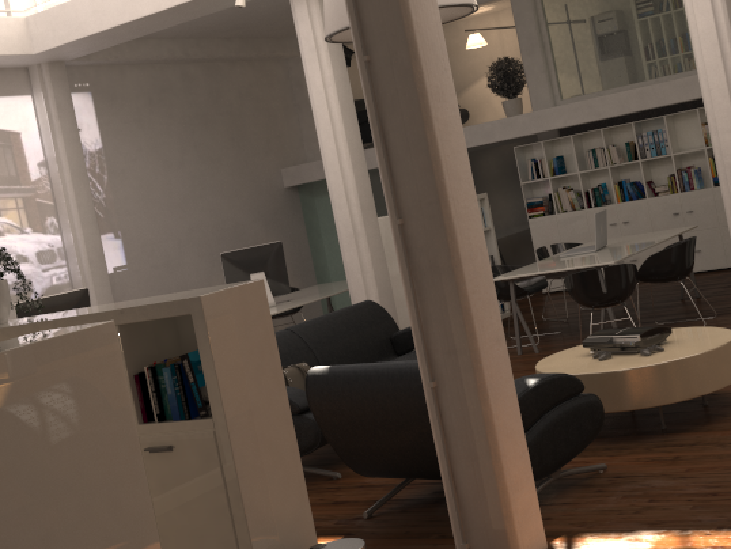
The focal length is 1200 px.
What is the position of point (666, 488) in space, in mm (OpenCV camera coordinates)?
(1945, 1379, 7890)

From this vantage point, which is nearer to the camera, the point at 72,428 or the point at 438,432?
the point at 72,428

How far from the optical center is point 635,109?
1819 centimetres

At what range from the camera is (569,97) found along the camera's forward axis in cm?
1984

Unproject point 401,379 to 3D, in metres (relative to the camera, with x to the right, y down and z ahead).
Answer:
(0.23, 0.68, 7.82)

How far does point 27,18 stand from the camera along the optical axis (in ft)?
52.7

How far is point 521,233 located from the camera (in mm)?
24920

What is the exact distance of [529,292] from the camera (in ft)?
48.8

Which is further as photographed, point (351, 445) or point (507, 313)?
point (507, 313)

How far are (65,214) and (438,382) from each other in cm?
1143

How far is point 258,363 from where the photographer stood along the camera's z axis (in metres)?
6.54

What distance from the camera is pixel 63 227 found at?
17.3 metres

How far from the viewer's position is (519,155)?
65.5 feet

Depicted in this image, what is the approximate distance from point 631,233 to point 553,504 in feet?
37.9

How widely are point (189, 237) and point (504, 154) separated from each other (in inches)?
313

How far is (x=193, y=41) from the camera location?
1983 cm

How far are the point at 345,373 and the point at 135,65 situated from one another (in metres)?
12.1

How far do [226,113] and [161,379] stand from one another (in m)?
14.8

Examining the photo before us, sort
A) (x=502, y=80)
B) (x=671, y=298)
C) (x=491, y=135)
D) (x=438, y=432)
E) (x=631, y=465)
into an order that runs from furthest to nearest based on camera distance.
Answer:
(x=502, y=80) → (x=491, y=135) → (x=671, y=298) → (x=631, y=465) → (x=438, y=432)

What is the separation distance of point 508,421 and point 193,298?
6.56 ft

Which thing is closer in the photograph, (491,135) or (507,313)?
(507,313)

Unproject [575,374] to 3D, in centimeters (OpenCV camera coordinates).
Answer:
(162, 77, 935)

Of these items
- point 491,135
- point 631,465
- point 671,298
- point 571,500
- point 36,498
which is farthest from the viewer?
point 491,135
